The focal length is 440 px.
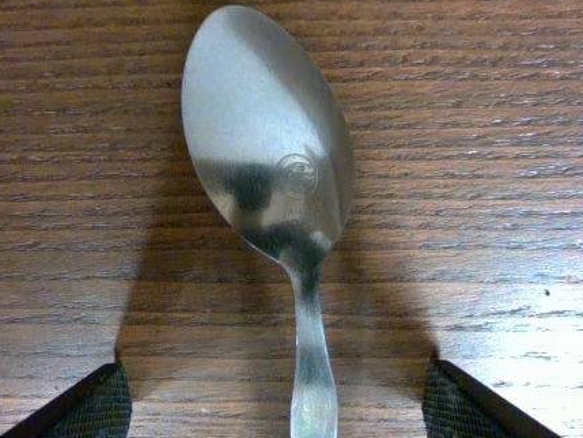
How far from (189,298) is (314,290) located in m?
0.03

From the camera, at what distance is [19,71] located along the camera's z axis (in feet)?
0.25

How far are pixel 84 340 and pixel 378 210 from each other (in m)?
0.07

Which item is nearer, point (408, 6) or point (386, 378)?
point (408, 6)

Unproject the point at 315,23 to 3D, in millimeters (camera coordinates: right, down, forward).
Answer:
(4, -33, 76)

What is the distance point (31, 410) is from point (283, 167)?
0.269 ft

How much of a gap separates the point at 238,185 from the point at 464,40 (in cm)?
4.6

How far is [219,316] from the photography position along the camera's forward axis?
9.1 cm

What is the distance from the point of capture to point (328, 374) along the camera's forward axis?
3.60 inches

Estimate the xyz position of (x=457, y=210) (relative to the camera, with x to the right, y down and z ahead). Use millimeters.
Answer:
(32, -2, 85)

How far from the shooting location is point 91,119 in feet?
0.26

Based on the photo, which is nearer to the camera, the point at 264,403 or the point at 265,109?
the point at 265,109

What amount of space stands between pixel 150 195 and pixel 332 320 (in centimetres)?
4.4

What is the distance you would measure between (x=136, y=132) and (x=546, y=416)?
10.7 cm

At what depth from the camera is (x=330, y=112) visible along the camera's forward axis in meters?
0.07

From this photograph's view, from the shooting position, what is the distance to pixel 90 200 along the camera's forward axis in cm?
8.3

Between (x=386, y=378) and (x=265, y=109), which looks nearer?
(x=265, y=109)

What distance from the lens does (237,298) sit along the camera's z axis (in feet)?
0.29

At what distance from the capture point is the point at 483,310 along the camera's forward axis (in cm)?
9.1

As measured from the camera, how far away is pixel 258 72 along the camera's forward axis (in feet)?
0.23

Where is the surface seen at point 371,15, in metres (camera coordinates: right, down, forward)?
(0.014, -0.034, 0.076)
